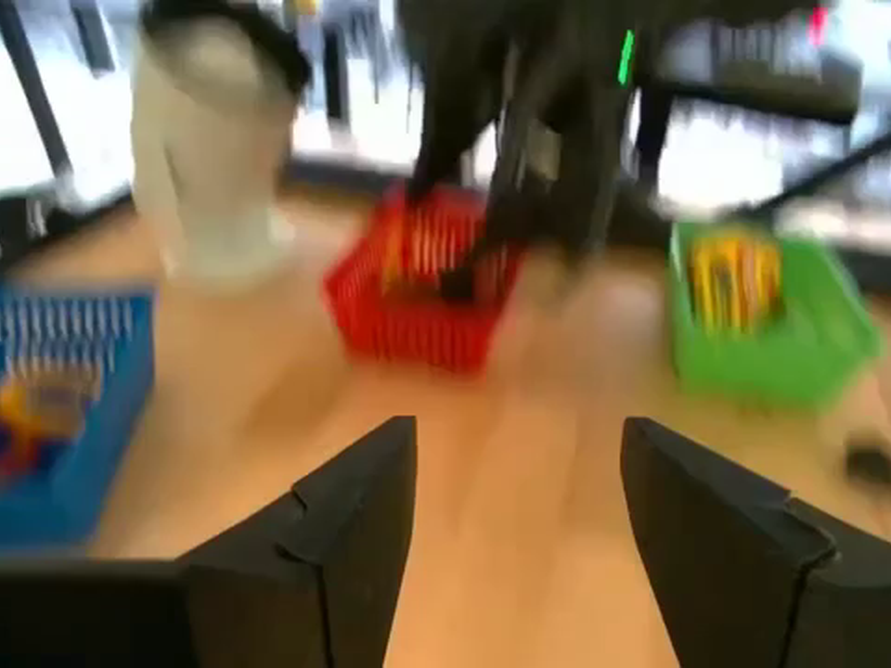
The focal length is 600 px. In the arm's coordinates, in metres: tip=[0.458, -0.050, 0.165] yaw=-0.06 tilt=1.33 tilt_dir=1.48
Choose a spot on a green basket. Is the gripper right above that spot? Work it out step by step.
Green basket: pixel (784, 368)
Where the gripper would land: below the image
Gap right in the image ≈ 0.193 m
Gap up in the image ≈ 0.207 m
Image right, in the arm's axes = (cos(yaw), sin(yaw)) = (cos(-0.06), sin(-0.06)) = (0.998, -0.060)
Image up, in the arm's axes = (-sin(yaw), cos(yaw)) = (0.060, 0.998)
Move = gap right * image right + gap up * image up = 0.193 * (0.998, -0.060) + 0.207 * (0.060, 0.998) = (0.205, 0.195) m
New position = tip + move = (0.458, -0.050) + (0.205, 0.195) = (0.663, 0.145) m
Length of the move = sqrt(0.205^2 + 0.195^2) = 0.283 m
Lined up (within 0.02 m)? 0.283 >= 0.02, so no
